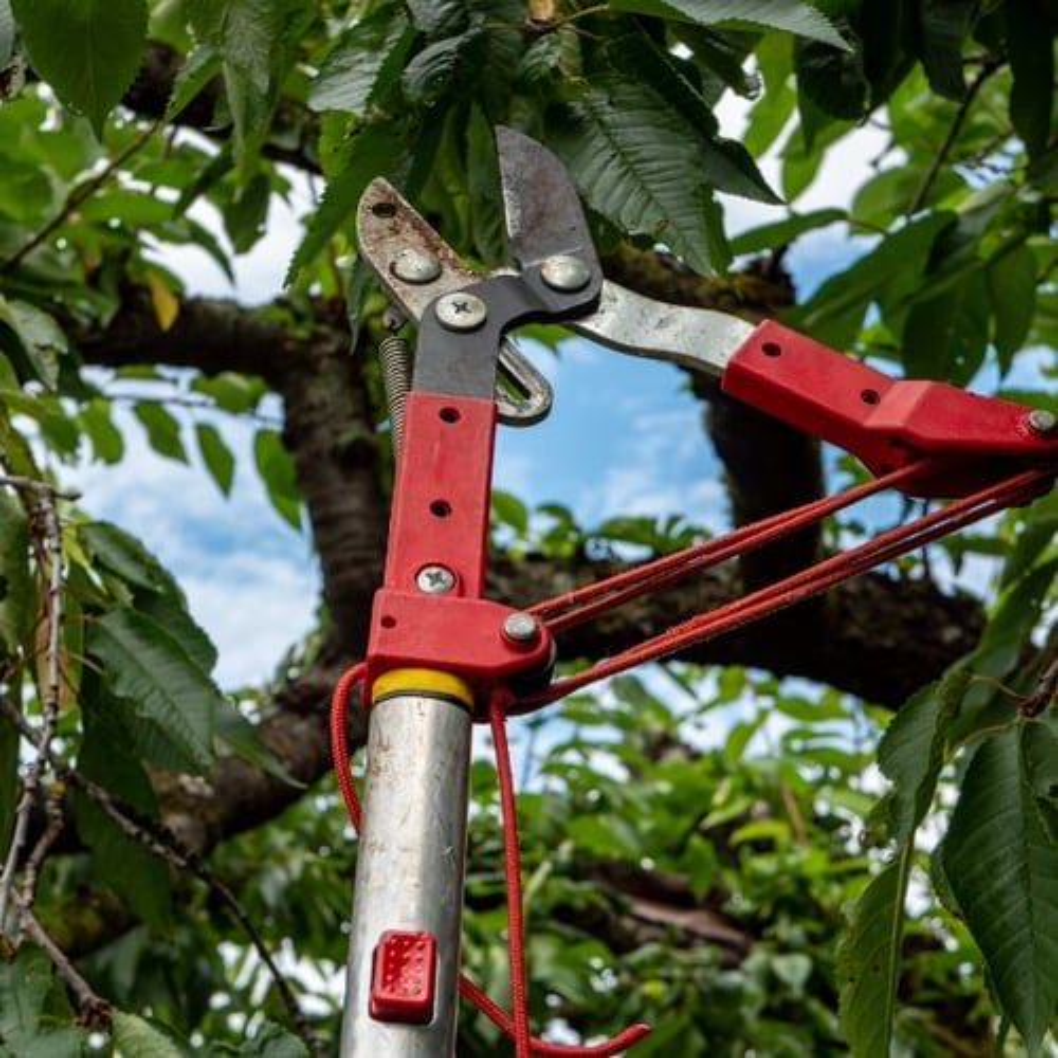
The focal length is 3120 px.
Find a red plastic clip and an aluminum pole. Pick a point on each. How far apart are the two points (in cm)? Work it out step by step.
Red plastic clip: at (405, 976), depth ≈ 88.3 cm
Aluminum pole: at (409, 866), depth ≈ 90.8 cm
Difference in the image plane ≈ 2.8 cm
Depth difference = 90.8 − 88.3 = 2.5 cm
Straight-line distance = √(difference in the image plane² + depth difference²) = √(2.8² + 2.5²) = 3.8 cm
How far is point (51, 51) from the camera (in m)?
1.101
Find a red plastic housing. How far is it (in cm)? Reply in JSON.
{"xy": [449, 546], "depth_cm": 96.9}
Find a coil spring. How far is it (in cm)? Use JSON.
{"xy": [396, 381], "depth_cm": 105.6}
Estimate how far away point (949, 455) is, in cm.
100.7
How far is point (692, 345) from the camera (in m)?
1.023
